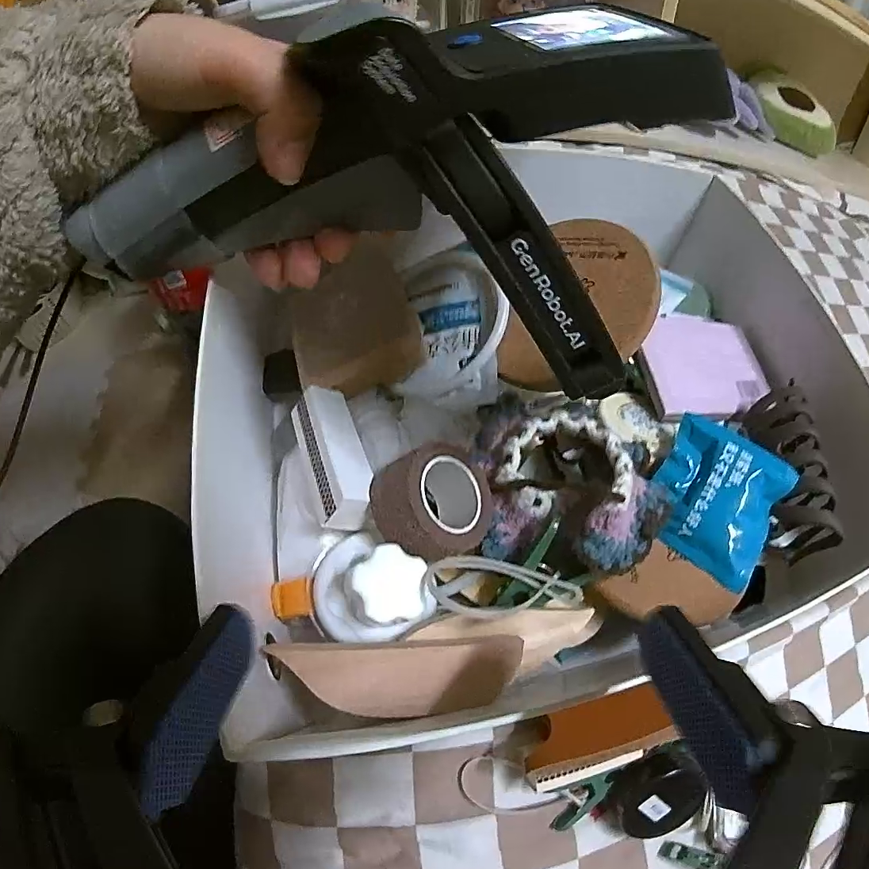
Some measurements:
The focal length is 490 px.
Question: what move in the camera's directions, left/right, up/down and forward/back, gets the blue packet near 721,480 to where the brown tape roll near 430,501 is?
Answer: Left 12.7 centimetres / down 0.7 centimetres / back 1.7 centimetres

Question: width of the brown tape roll more than 2.5 centimetres? Return a boolean.
Answer: True

